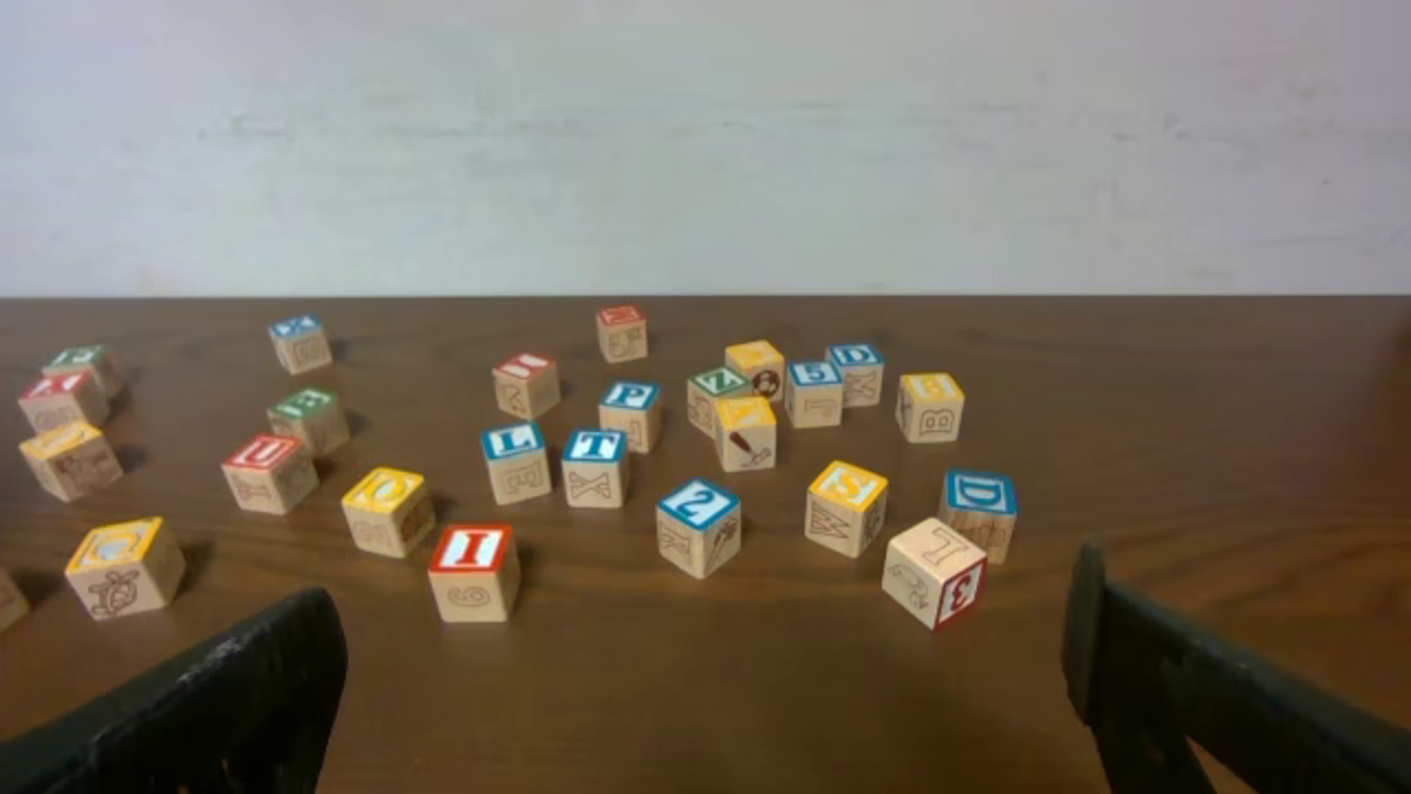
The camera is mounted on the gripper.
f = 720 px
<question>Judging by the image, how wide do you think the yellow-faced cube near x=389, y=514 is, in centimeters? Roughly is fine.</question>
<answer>5 centimeters</answer>
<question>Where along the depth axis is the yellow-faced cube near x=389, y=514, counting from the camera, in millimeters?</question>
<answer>336 millimeters</answer>
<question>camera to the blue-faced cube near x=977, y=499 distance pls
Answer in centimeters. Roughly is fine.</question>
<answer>34 centimeters</answer>
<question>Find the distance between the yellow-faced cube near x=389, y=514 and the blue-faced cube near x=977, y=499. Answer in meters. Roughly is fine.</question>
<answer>0.28 meters</answer>
